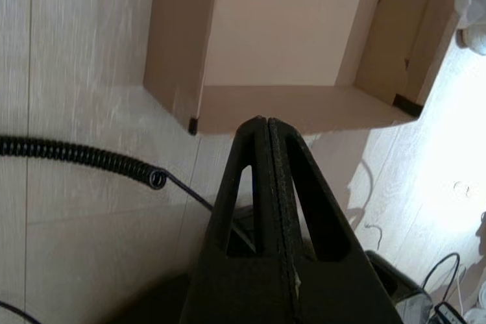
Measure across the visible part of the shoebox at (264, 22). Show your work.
Real size ≈ 35.2 cm
Endpoints: (150, 22), (456, 22)
Size in the image = 456 - 150 = 306 px
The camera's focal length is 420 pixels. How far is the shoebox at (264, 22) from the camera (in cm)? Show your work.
Depth = focal length * real size / size in the image = 420 * 35.2 / 306 = 48.3 cm
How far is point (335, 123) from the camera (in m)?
0.486
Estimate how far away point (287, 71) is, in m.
0.563
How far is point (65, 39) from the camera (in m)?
0.415
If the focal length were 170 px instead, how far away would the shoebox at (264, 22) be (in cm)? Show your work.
Depth = focal length * real size / size in the image = 170 * 35.2 / 306 = 19.6 cm
